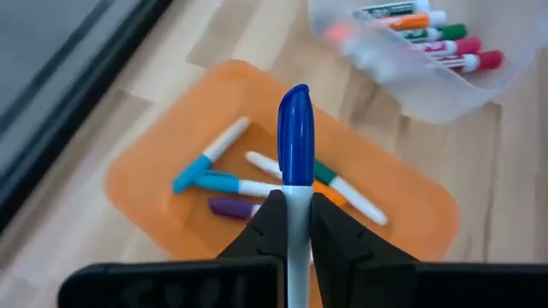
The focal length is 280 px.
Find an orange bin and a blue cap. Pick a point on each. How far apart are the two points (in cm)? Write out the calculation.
Orange bin: pixel (163, 174), depth ≈ 23.1 cm
Blue cap: pixel (294, 150), depth ≈ 9.7 cm
Difference across the image ≈ 10.3 cm
Depth difference = 23.1 - 9.7 = 13.4 cm
Total distance = √(difference across the image² + depth difference²) = √(10.3² + 13.4²) = 16.9 cm
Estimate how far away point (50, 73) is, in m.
0.27
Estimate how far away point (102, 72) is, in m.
0.26
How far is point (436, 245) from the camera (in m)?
0.21
